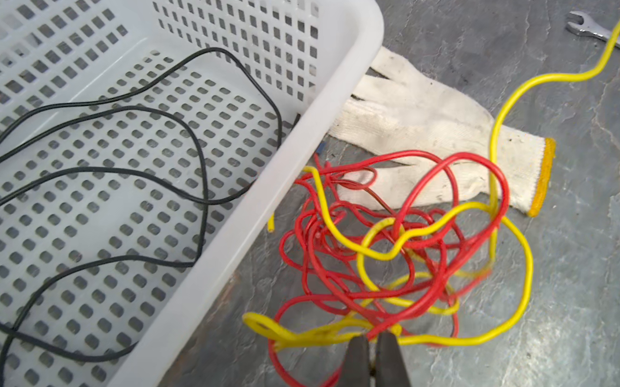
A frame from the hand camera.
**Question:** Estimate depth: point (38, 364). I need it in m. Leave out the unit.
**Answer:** 0.222

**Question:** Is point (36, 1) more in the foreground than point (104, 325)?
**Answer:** no

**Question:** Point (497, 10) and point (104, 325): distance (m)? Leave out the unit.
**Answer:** 0.418

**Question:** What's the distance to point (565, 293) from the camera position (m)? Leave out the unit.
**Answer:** 0.192

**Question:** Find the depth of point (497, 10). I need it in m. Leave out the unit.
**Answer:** 0.294

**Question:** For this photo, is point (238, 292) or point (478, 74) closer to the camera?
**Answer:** point (238, 292)

